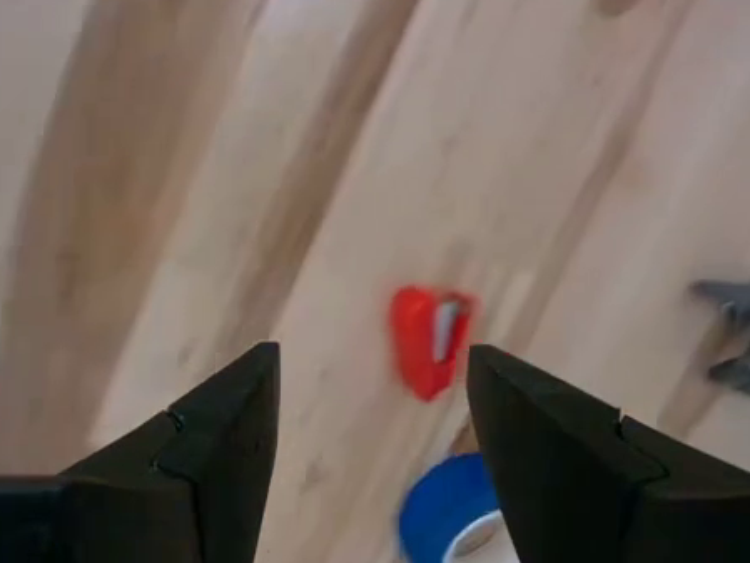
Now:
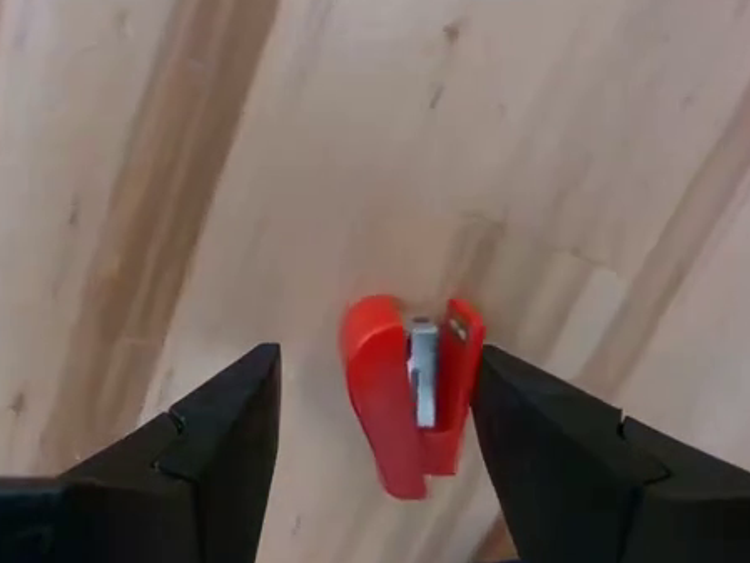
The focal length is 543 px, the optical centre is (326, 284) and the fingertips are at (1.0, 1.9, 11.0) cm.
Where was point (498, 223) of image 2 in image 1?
[469, 245]
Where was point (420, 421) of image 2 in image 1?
[434, 359]
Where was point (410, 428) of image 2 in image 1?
[428, 362]
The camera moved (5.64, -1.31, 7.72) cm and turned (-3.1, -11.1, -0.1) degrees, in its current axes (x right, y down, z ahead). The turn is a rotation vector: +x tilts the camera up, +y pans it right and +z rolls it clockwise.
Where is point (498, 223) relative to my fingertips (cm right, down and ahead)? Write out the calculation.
Match in image 1: (469, 245)
Lens distortion: small
Corrected for the turn = (469, 245) rotated by (3.1, 11.1, 0.1) degrees = (590, 212)
Parallax in x = 590 - 498 = 92 px
Pixels from centre = 590 - 326 = 264 px
Depth = (focal length · move right - pixels from centre · move ahead) / parallax = (543 · 5.64 - 264 · 7.72) / 92 = (3062.52 - 2038.08) / 92 = 1024.44 / 92 = 11.1 cm
Right of the camera = (x - centre x) · depth / focal length = (498 - 326) · 11.1 / 543 = 3.5 cm
Down from the camera = (y - centre y) · depth / focal length = (223 - 284) · 11.1 / 543 = -1.2 cm
Offset = (right, down, depth) - fingertips = (3.5, -1.2, 11.1) - (1.0, 1.9, 11.0) = (2.5, -3.1, 0.1) cm
Between the fingers? no
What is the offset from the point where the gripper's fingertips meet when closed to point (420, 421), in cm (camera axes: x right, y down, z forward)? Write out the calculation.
Match in image 1: (434, 359)
Lens distortion: small
Corrected for the turn = (434, 359) rotated by (3.1, 11.1, 0.1) degrees = (548, 333)
Parallax in x = 548 - 420 = 128 px
Pixels from centre = 548 - 326 = 222 px
Depth = (focal length · move right - pixels from centre · move ahead) / parallax = (543 · 5.64 - 222 · 7.72) / 128 = (3062.52 - 1713.84) / 128 = 1348.68 / 128 = 10.5 cm
Right of the camera = (x - centre x) · depth / focal length = (420 - 326) · 10.5 / 543 = 1.8 cm
Down from the camera = (y - centre y) · depth / focal length = (421 - 284) · 10.5 / 543 = 2.6 cm
Offset = (right, down, depth) - fingertips = (1.8, 2.6, 10.5) - (1.0, 1.9, 11.0) = (0.8, 0.7, -0.5) cm
Between the fingers? yes
